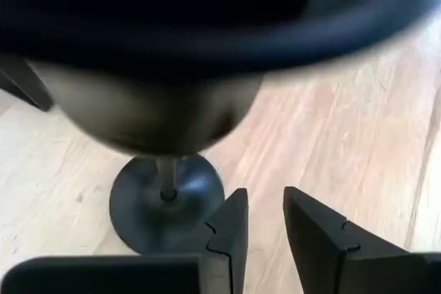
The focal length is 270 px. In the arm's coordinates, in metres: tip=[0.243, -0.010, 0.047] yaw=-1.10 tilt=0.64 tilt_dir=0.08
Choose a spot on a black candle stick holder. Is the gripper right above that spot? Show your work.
Black candle stick holder: at (165, 200)
Spot straight below the gripper: (228, 201)
Error right in the picture: about -0.039 m
Error up in the picture: about 0.001 m
Picture right, in the arm's axes = (cos(yaw), sin(yaw)) = (cos(-1.10), sin(-1.10)) = (0.454, -0.891)
Picture up, in the arm's axes = (-sin(yaw), cos(yaw)) = (0.891, 0.454)
Move = error right * picture right + error up * picture up = -0.039 * (0.454, -0.891) + 0.001 * (0.891, 0.454) = (-0.017, 0.035) m
Target = tip + move = (0.243, -0.010) + (-0.017, 0.035) = (0.226, 0.025) m
Length of the move = sqrt((-0.017)^2 + 0.035^2) = 0.039 m
Lined up (within 0.02 m)? 0.039 >= 0.02, so no
